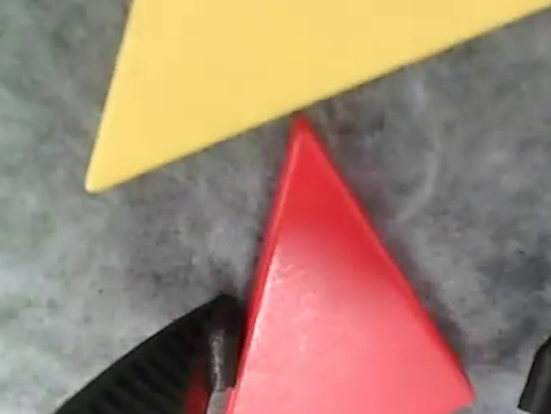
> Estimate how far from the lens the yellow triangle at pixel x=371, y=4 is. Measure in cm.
Depth: 8.4 centimetres.
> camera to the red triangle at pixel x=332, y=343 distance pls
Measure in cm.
Estimated at 11.2 centimetres.
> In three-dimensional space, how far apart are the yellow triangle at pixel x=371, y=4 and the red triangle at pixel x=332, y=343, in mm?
I get 61 millimetres.
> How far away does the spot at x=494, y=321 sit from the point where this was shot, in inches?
I'd estimate 4.7 inches.
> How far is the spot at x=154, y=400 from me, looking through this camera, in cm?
Depth: 9.4 centimetres.
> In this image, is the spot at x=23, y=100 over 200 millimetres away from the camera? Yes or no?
no
